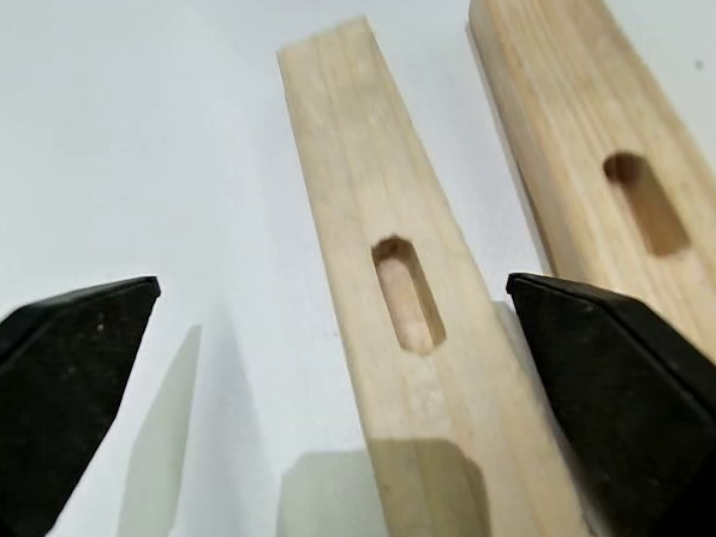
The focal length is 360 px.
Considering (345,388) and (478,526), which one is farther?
(345,388)

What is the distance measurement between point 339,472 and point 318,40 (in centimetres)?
14.8

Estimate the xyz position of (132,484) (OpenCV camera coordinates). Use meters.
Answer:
(-0.066, 0.063, 0.105)

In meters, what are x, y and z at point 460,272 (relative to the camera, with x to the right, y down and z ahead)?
(0.026, 0.001, 0.093)

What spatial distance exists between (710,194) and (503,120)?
6.4 centimetres

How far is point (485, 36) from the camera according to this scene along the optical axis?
0.14 m

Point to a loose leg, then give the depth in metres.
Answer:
(391,287), 0.100 metres

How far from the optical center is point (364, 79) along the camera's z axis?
12.7cm

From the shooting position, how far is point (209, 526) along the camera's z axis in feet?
0.32

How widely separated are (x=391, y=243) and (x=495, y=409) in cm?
4.9

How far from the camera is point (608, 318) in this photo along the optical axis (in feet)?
0.20

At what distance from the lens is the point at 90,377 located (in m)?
0.07

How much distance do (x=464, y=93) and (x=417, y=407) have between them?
0.389ft

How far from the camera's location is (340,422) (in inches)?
4.05

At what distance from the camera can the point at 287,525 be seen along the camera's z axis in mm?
94

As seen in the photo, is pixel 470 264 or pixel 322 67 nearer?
pixel 470 264

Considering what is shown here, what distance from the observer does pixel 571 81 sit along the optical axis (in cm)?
11.4
